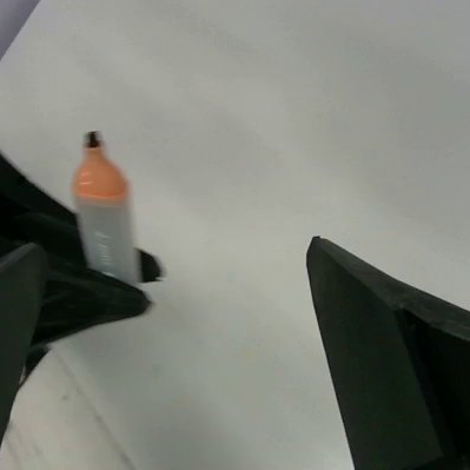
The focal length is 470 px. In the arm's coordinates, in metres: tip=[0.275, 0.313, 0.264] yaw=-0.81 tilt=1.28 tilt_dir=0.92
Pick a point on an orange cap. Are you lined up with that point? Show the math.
Orange cap: at (99, 180)
Going straight down, the gripper lands at: (339, 314)
Gap right in the image ≈ -0.041 m
Gap up in the image ≈ 0.036 m
Image right, in the arm's axes = (cos(yaw), sin(yaw)) = (cos(-0.81), sin(-0.81)) = (0.689, -0.724)
Image up, in the arm's axes = (-sin(yaw), cos(yaw)) = (0.724, 0.689)
Move = gap right × image right + gap up × image up = -0.041 × (0.689, -0.724) + 0.036 × (0.724, 0.689) = (-0.002, 0.054) m
Target = tip + move = (0.275, 0.313) + (-0.002, 0.054) = (0.273, 0.367) m
Length of the move = √((-0.002)² + 0.054²) = 0.054 m
Lined up (within 0.02 m)? 0.054 ≥ 0.02, so no
